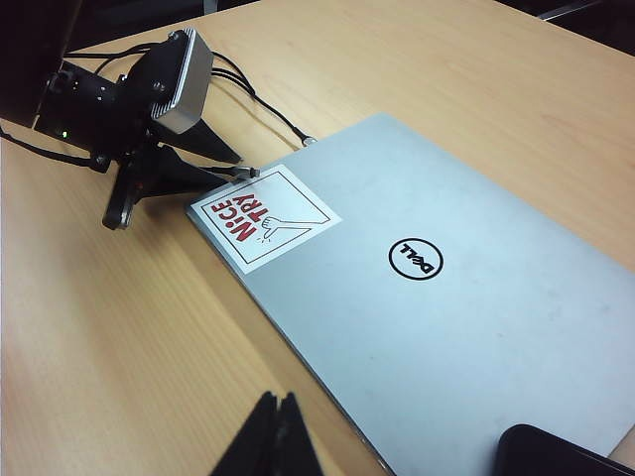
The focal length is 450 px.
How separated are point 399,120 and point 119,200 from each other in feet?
0.977

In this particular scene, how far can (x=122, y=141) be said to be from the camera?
341 mm

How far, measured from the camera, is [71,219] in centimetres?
39.0

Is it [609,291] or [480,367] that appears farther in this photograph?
[609,291]

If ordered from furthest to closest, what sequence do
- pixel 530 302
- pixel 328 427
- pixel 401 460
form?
pixel 530 302, pixel 328 427, pixel 401 460

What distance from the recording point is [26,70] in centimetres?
29.9

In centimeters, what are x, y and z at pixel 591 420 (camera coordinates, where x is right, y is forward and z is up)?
(15.2, 25.5, -10.4)

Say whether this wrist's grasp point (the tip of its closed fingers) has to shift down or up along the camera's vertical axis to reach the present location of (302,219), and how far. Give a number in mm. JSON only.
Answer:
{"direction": "up", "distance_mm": 51}

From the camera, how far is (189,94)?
28.9 cm

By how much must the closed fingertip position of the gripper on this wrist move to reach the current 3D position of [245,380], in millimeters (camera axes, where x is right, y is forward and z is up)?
(-41, 197, -56)

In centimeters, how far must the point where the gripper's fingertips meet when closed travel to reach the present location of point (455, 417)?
19.4

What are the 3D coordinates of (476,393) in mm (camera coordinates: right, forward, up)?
(90, 267, -92)

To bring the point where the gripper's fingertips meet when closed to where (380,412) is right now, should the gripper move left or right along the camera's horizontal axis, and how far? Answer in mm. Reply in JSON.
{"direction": "right", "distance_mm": 42}

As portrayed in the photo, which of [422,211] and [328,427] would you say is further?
[422,211]

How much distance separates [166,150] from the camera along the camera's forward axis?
14.09 inches

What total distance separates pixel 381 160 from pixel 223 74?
26.1cm

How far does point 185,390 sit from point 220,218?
0.441ft

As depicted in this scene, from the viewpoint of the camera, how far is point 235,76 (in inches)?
21.67

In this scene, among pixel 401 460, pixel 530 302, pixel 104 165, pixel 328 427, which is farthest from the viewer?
pixel 104 165

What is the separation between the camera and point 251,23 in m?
0.660

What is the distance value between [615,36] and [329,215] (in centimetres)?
187.8

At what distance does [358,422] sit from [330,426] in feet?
0.079

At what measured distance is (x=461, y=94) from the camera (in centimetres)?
53.0

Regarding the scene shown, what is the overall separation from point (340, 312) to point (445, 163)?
7.32 inches

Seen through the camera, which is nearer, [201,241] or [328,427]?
[328,427]

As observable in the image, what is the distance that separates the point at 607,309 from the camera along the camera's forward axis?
304 mm

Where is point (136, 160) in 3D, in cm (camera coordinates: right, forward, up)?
(-14.1, 34.1, 5.8)
